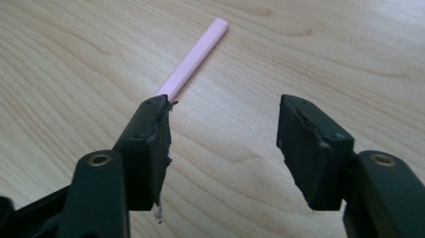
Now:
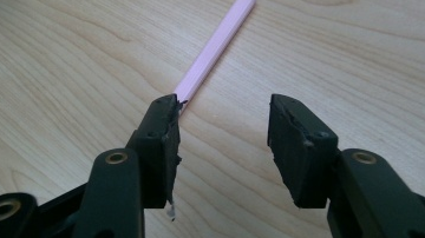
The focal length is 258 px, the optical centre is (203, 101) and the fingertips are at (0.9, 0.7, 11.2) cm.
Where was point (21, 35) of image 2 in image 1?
out of view
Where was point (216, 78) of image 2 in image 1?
[189, 92]
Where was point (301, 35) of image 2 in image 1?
[267, 59]
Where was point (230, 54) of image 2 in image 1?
[203, 72]
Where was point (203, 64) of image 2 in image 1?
[178, 79]
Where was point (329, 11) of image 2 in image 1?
[291, 40]
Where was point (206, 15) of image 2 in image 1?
[183, 36]
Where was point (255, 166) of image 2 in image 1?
[222, 176]
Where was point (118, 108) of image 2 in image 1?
[92, 116]
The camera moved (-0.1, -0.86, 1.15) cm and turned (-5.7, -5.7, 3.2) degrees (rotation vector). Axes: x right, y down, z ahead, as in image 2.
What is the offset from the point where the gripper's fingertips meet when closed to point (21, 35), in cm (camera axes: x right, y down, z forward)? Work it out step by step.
Match in image 1: out of view, so can't triangulate
Estimated depth ~ 22.1 cm
Right of the camera ~ -15.8 cm
Down from the camera ~ -5.7 cm
Offset = (right, down, depth) - fingertips = (-15.8, -5.7, 22.1) - (0.9, 0.7, 11.2) = (-16.7, -6.4, 10.9) cm
Between the fingers? no
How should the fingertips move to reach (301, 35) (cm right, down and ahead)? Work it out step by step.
Match in image 1: (267, 59)
Lens distortion: small
Corrected for the turn = (267, 59) rotated by (5.7, 5.7, -3.2) degrees = (293, 26)
Parallax in y = 26 - 35 = -9 px, too small to triangulate
Estimated depth ~ 15.9 cm
Right of the camera = (x - centre x) * depth / focal length = (301 - 203) * 15.9 / 258 = 6.0 cm
Down from the camera = (y - centre y) * depth / focal length = (35 - 101) * 15.9 / 258 = -4.1 cm
Offset = (right, down, depth) - fingertips = (6.0, -4.1, 15.9) - (0.9, 0.7, 11.2) = (5.1, -4.8, 4.7) cm
Between the fingers? no
